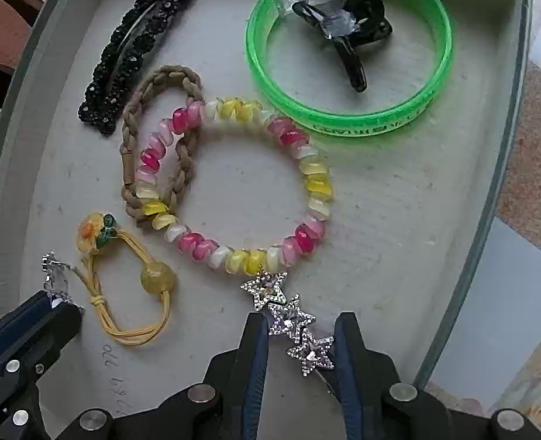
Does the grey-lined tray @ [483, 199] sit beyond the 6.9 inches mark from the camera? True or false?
False

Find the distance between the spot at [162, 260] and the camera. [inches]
5.7 inches

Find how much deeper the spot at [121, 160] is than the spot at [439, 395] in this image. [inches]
1.4 inches

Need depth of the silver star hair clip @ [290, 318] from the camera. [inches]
5.0 inches

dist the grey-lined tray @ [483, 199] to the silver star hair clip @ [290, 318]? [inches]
3.1 inches

